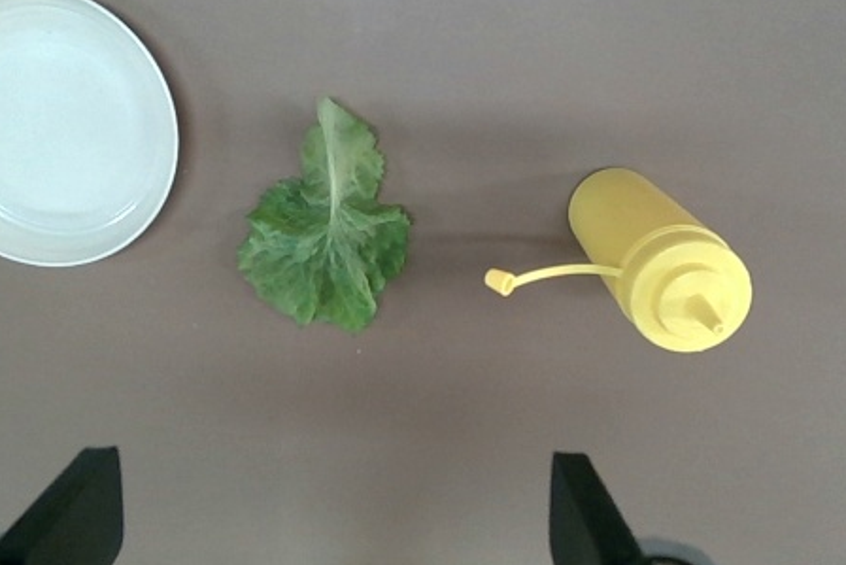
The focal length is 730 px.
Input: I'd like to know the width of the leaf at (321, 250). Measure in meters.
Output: 0.112m.
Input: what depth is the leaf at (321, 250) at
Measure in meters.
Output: 0.523m.
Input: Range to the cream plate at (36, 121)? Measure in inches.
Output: 20.5in.
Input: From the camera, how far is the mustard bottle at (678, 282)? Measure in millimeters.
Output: 359mm.
